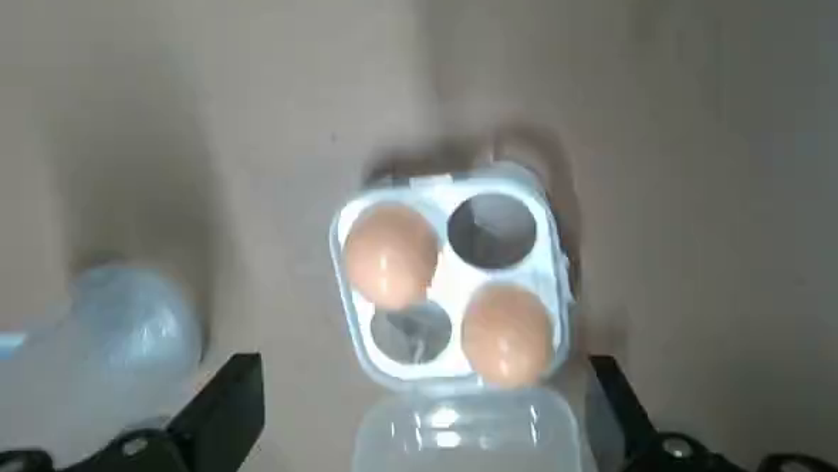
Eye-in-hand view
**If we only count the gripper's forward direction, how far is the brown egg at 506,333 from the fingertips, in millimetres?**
The brown egg at 506,333: 81 millimetres.

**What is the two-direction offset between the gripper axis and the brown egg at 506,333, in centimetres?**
Go 2.8 centimetres right and 2.4 centimetres down.

